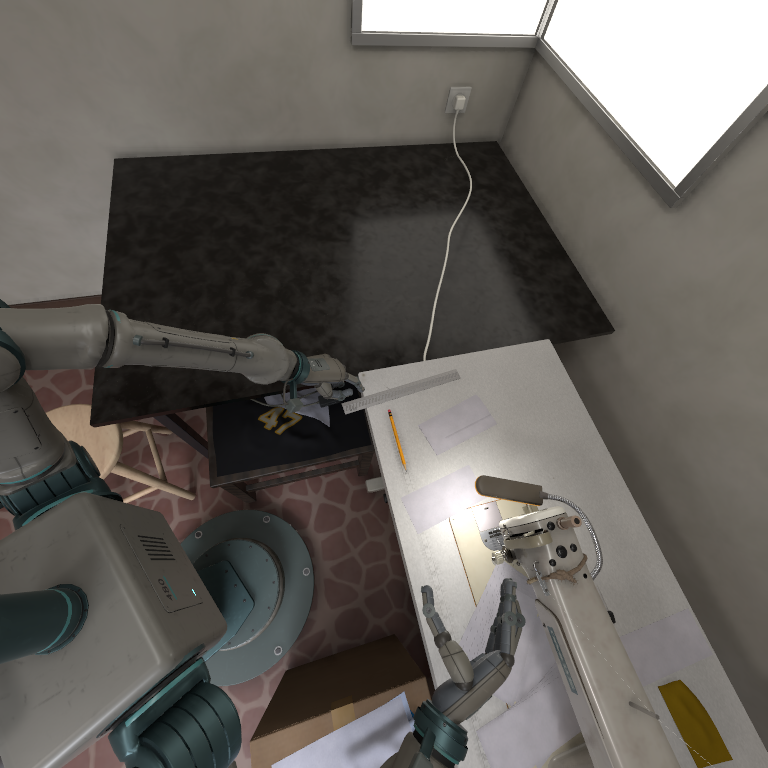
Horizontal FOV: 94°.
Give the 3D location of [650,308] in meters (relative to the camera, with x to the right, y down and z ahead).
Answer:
(0.757, -0.215, 1.014)

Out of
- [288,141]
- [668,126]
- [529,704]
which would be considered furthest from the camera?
[288,141]

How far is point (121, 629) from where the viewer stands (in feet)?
1.361

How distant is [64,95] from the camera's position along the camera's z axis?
1.047 meters

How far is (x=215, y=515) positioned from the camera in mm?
1403

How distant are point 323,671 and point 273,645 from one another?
0.230 metres

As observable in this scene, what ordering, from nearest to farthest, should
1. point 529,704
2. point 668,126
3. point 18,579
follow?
point 18,579 < point 529,704 < point 668,126

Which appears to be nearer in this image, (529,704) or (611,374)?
(529,704)

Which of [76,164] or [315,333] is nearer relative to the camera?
[315,333]

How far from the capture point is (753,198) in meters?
0.753

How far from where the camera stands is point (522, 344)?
985mm

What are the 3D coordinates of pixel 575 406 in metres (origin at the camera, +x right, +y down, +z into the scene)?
(0.491, 0.058, 0.915)

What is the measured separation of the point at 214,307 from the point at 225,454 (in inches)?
17.48

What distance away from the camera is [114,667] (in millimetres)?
399

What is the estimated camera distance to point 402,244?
1.172 m

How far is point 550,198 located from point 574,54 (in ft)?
1.294

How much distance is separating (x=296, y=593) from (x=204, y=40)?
1.761 meters

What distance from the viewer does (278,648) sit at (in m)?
1.196

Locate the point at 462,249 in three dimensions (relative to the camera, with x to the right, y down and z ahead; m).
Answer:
(0.262, -0.449, 1.191)

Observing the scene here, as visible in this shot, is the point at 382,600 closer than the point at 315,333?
No

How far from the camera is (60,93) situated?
1041 millimetres

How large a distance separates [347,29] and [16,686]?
62.25 inches

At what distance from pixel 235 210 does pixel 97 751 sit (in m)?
1.724
